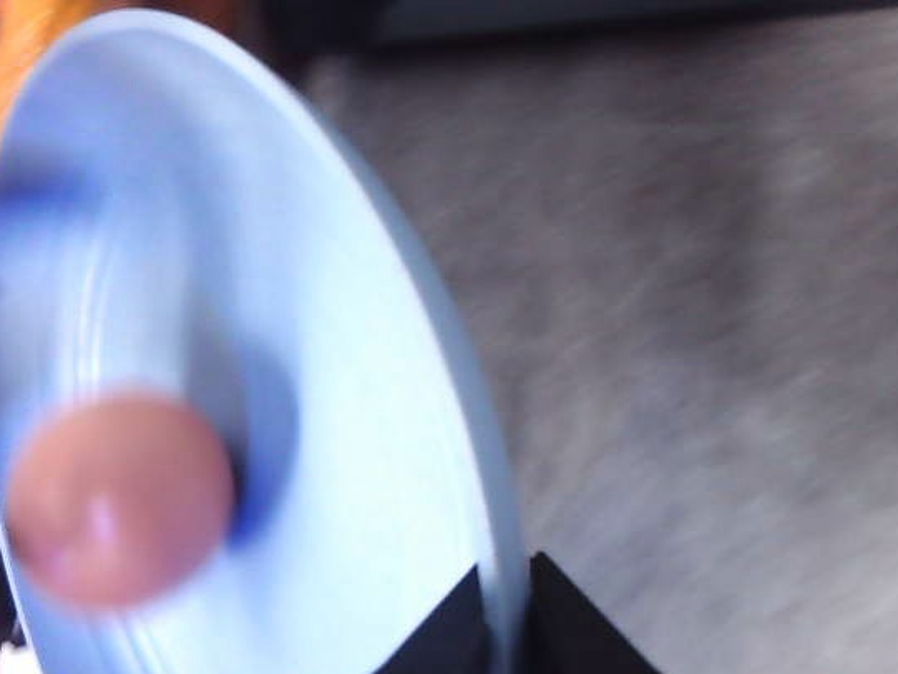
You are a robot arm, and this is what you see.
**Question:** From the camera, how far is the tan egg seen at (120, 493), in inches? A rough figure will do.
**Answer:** It's roughly 7 in from the lens.

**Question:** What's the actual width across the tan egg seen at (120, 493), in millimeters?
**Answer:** Looks like 54 mm.

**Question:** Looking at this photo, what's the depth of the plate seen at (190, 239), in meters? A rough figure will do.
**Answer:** Maybe 0.17 m.

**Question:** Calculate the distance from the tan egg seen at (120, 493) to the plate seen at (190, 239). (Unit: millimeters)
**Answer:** They're about 59 mm apart.

